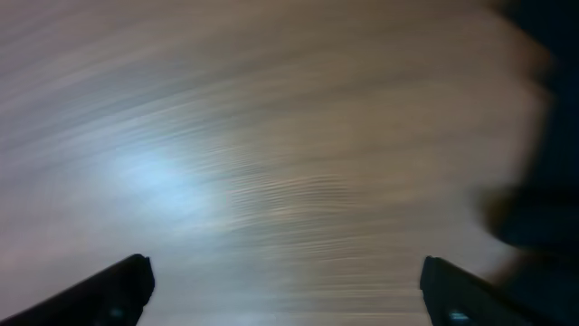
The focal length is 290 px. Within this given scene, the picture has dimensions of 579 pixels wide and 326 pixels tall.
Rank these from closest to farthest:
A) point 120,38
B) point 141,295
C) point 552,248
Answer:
point 141,295 → point 552,248 → point 120,38

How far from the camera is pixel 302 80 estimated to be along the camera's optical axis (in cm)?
27.6

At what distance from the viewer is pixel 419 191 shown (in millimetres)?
250

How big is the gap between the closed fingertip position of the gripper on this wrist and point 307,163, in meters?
0.183

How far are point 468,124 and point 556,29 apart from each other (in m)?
0.095

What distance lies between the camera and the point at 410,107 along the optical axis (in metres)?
0.252

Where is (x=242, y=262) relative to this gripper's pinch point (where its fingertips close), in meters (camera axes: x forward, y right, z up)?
(0.194, -0.044, -0.064)

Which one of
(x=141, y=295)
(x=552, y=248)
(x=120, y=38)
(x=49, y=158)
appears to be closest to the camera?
(x=141, y=295)

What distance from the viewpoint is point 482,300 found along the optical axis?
0.221 feet

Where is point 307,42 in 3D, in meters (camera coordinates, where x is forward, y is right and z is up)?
(0.276, 0.019, 0.113)

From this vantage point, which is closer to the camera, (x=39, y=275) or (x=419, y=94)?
(x=419, y=94)

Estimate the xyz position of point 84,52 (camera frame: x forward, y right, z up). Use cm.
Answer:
(34.3, -23.8, 12.9)

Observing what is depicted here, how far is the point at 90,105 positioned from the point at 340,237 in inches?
12.50

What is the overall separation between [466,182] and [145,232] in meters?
0.317

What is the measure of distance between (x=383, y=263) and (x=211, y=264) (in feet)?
0.548

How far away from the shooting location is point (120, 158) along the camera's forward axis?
1.073ft

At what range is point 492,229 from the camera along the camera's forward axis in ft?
0.772

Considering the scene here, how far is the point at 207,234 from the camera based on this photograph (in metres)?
0.299

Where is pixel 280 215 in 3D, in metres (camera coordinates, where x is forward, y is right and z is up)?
(0.280, -0.006, -0.051)

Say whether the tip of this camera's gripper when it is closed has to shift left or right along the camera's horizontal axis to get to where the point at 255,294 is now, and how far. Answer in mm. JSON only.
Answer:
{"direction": "left", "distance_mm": 30}

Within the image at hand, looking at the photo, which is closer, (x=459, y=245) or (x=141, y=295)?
(x=141, y=295)

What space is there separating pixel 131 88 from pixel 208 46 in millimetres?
102

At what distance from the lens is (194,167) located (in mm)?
304

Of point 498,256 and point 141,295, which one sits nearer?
point 141,295

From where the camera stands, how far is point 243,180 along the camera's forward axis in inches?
11.40

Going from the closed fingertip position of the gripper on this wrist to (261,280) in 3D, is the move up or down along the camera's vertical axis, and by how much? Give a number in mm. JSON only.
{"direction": "down", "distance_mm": 79}

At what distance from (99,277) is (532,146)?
29.1cm
